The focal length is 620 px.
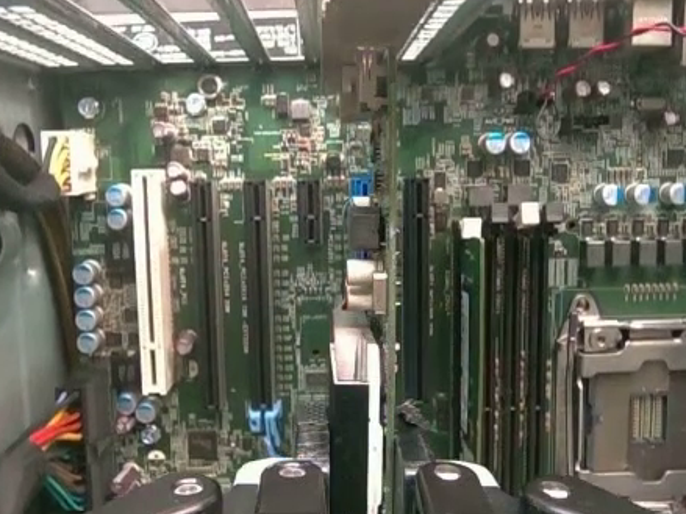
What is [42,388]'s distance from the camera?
230 mm

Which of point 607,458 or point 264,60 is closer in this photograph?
point 264,60

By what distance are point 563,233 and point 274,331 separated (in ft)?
0.40

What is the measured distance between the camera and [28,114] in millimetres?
221

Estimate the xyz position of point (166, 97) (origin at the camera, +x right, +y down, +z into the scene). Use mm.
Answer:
(-68, -62, 233)

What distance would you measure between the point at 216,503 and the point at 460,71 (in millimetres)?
187

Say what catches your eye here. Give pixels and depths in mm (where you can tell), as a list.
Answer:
- CPU socket (650, 403): 255 mm
- motherboard (236, 114): 235 mm
- gpu (355, 396)

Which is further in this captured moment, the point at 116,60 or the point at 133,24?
the point at 116,60

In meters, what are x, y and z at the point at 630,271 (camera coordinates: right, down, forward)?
(0.115, 0.005, 0.248)

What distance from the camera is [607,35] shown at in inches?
8.78

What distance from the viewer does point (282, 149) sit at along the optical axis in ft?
0.78

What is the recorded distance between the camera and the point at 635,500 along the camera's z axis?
0.844 ft

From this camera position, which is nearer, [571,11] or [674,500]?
[571,11]

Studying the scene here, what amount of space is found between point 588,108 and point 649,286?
76 mm

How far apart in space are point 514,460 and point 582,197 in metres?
0.11

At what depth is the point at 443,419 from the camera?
0.25m

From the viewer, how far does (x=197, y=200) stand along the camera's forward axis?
0.758 feet

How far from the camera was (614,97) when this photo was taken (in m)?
0.24
